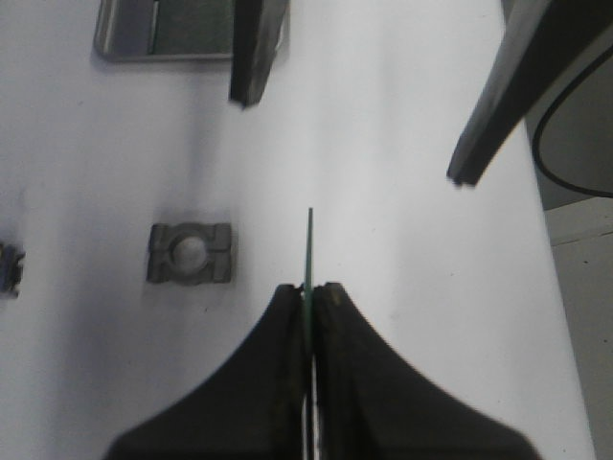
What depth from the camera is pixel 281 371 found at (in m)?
0.079

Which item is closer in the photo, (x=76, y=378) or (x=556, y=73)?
(x=556, y=73)

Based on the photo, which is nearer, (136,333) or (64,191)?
(136,333)

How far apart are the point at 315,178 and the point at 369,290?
88mm

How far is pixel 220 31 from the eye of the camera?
381 millimetres

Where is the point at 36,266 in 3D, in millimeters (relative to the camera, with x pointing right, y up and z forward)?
(-181, -39, 317)

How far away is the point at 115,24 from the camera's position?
1.259 feet

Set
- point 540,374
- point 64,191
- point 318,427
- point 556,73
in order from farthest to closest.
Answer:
point 64,191 → point 540,374 → point 556,73 → point 318,427

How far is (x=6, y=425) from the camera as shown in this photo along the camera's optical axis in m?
0.283

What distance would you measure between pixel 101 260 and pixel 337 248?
16.0cm

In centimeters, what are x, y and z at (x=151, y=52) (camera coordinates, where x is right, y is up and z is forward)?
(-12.3, 12.4, 37.4)

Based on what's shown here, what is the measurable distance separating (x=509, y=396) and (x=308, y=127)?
0.222m

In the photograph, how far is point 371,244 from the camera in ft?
1.053

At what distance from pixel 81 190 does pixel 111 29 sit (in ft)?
0.455

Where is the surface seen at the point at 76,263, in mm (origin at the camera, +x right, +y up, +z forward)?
(-155, -36, 318)

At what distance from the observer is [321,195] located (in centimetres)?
33.4

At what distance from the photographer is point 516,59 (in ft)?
0.463

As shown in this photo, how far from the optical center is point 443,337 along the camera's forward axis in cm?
29.9

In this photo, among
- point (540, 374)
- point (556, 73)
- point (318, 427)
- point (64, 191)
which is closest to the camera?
point (318, 427)

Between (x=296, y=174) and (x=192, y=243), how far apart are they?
0.287 ft

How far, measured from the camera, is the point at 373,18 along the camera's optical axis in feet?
1.271

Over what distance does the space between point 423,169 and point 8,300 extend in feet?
0.967
